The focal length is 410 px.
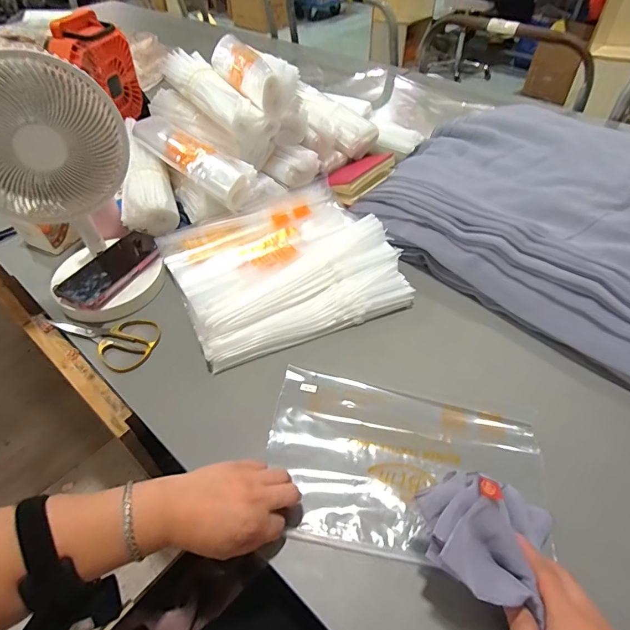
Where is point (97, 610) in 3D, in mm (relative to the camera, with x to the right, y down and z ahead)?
(-180, 245, 342)

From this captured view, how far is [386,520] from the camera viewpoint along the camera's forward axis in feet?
1.388

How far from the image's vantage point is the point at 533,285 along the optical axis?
56.4 centimetres

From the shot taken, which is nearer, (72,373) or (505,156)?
(72,373)

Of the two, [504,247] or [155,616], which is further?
[155,616]

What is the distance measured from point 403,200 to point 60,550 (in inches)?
24.27

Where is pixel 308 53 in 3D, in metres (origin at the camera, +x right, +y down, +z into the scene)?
(-0.024, -0.955, 1.505)

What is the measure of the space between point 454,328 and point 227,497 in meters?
0.392

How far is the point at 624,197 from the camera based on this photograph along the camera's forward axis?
2.199ft

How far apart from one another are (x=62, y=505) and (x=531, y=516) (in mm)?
422

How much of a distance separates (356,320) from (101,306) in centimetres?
36.6

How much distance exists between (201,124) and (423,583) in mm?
761

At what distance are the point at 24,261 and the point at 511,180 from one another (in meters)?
0.862

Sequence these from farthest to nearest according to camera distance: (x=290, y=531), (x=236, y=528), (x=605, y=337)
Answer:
(x=605, y=337), (x=290, y=531), (x=236, y=528)

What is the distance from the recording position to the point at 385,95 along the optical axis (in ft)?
3.977

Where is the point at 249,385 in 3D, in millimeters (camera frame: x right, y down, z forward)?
(-102, 110, 646)

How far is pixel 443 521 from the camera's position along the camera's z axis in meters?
0.336

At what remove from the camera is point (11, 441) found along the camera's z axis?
2.452 feet

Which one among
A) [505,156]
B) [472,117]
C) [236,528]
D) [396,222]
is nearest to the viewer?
[236,528]

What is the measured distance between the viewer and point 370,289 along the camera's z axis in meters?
0.588

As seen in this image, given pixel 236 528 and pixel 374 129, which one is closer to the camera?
pixel 236 528

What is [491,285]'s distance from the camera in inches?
23.30

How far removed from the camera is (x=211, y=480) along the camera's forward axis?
38.0 cm
